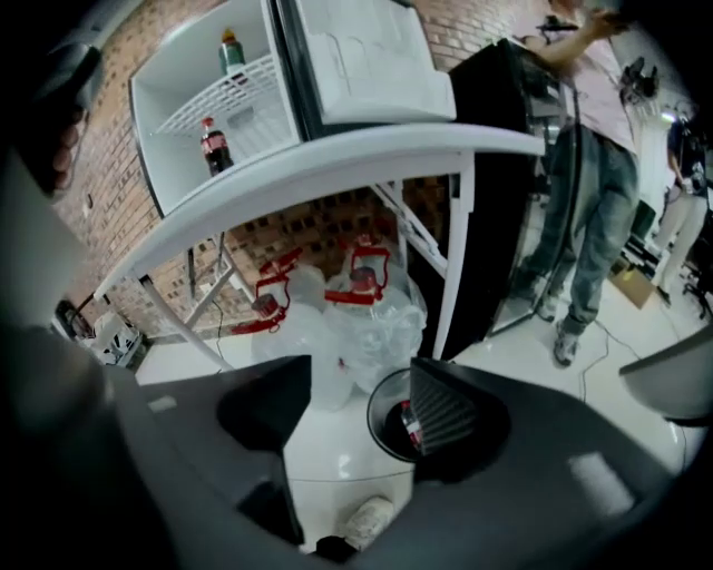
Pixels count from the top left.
| the surface at 337,406/the surface at 305,150 farther from lens | the surface at 337,406 |
| the surface at 218,167/the surface at 460,204 farther from lens | the surface at 218,167 |
| the surface at 408,326/the surface at 273,286 farther from lens | the surface at 273,286 |
| distance camera to the surface at 445,262 | 36 cm |
